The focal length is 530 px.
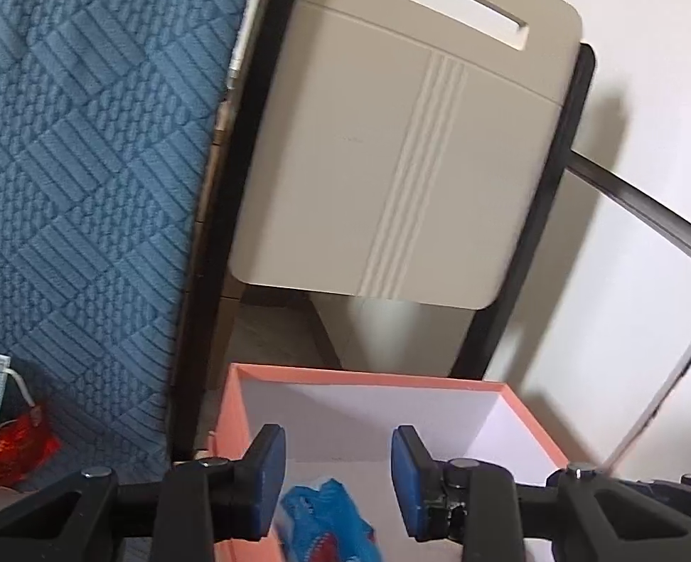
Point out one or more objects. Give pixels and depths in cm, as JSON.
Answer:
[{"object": "blue quilted seat", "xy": [7, 117], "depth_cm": 33.2}, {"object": "beige folding chair", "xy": [412, 131], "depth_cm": 45.7}, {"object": "pink box", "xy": [533, 423], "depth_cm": 52.7}, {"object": "red shiny packet", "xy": [21, 448], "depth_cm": 38.2}]

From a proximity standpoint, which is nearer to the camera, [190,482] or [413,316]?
[190,482]

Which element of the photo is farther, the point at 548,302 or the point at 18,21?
the point at 548,302

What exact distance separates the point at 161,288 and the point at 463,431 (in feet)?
1.215

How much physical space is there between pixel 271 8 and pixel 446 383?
1.297 ft

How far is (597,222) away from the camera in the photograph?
2.015 ft

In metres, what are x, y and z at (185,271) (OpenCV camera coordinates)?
(-0.131, -0.009, 0.428)

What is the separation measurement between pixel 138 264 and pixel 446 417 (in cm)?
35.7

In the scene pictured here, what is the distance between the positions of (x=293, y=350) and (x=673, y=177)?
1039 millimetres

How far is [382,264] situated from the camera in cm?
50.4

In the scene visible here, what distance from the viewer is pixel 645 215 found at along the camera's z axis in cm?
55.4

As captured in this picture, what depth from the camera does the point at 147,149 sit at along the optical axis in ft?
1.246

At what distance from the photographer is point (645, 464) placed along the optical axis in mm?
493

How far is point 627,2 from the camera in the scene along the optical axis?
593 millimetres

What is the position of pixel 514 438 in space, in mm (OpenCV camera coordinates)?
(186, 170, 548)

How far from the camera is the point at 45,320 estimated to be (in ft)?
1.335

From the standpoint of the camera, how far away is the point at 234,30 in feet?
1.182

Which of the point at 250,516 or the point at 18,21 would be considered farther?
the point at 18,21
